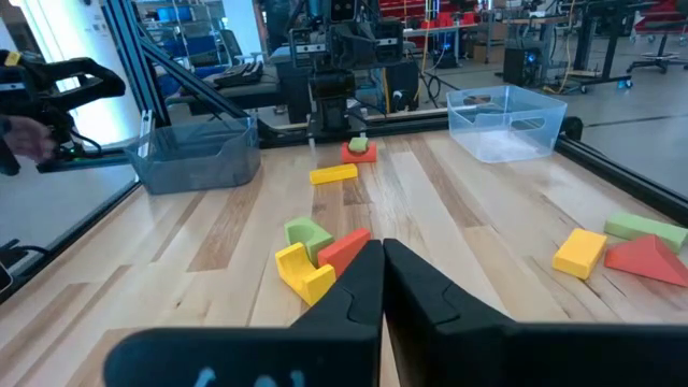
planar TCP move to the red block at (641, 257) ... Right by 24.9 centimeters, down by 10.2 centimeters.
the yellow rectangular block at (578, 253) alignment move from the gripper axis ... Right by 20.4 centimeters, down by 10.6 centimeters.
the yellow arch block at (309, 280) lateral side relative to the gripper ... Left.
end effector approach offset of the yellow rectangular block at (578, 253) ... 18.8 centimeters.
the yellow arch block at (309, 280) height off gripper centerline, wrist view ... Down by 11.9 centimeters.
